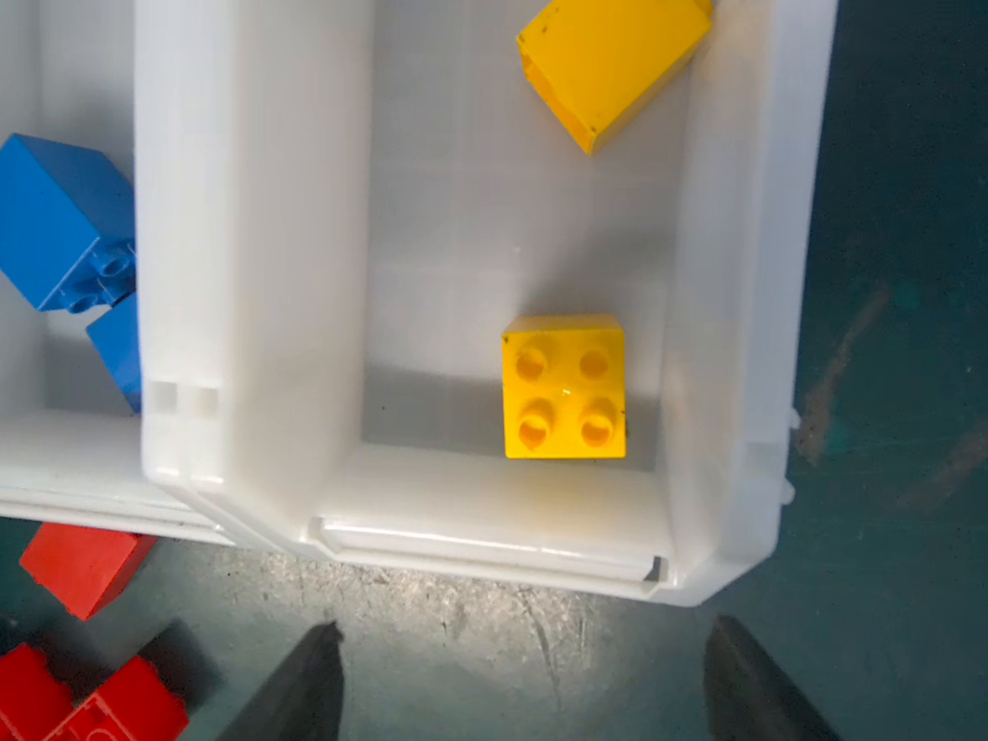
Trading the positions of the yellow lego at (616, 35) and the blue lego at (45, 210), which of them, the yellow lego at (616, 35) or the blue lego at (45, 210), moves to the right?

the blue lego

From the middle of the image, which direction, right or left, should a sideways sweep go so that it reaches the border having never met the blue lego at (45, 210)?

right

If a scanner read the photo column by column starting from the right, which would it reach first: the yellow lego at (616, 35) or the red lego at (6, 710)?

the yellow lego

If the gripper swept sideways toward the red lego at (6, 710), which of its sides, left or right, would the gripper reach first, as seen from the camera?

right

